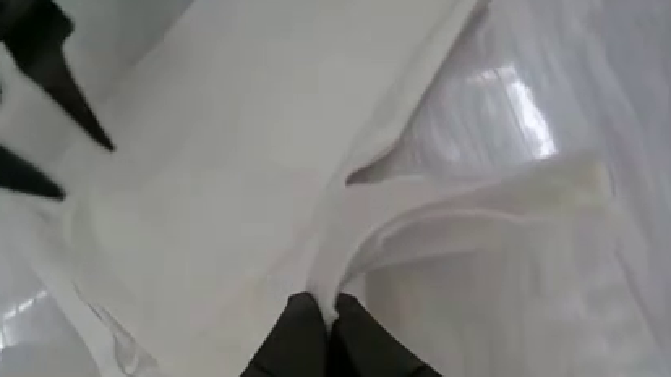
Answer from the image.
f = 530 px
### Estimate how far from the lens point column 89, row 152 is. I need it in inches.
roughly 11.8 inches

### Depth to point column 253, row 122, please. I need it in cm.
roughly 28.1 centimeters

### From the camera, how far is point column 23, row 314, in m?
roughly 0.306 meters

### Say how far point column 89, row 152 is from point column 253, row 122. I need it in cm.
roughly 10.5 centimeters

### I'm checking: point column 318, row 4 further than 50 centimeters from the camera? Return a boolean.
false

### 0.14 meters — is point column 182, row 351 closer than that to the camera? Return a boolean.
false

